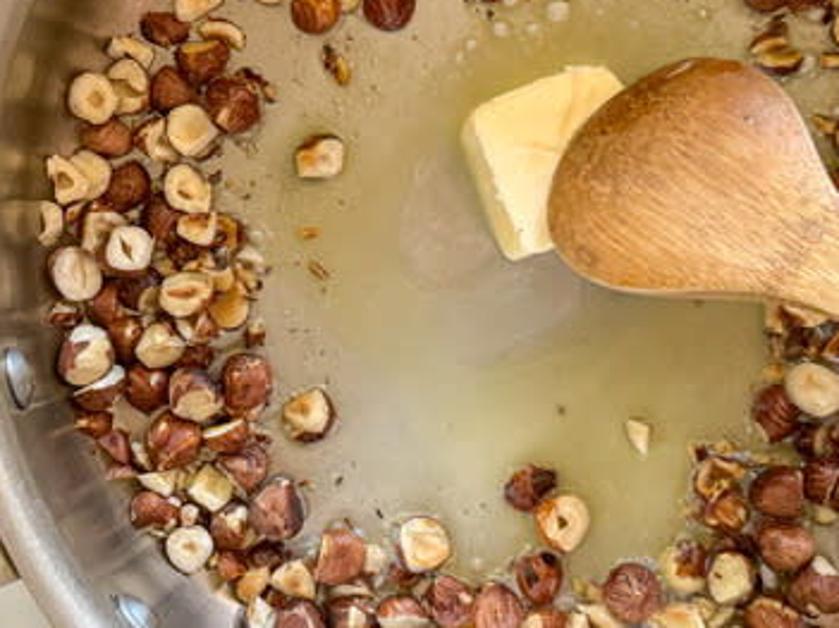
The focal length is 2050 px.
**Question:** Please tell me the depth of the wooden spoon as seen from the camera. Round it.
**Answer:** About 18 inches

**Question:** Length of the straight line joining the wooden spoon at (732, 206) and the spot at pixel (168, 154)? Round it.
**Answer:** About 5 inches

**Question:** What's the distance to the spot at pixel (773, 201) from the camera position? Round it.
**Answer:** About 18 inches

**Question:** How far do you reckon the spot at pixel (773, 201) is from the spot at pixel (610, 376)? Round it.
**Answer:** About 3 inches

**Question:** what is distance of the pat of butter to the camera
Round it.
**Answer:** About 19 inches

**Question:** Work out how far the spot at pixel (527, 478) is from the pat of butter at (529, 149). Round it.
**Answer:** About 3 inches

**Question:** Give the depth of the spot at pixel (610, 376) relative to the camera. Round it.
**Answer:** About 20 inches

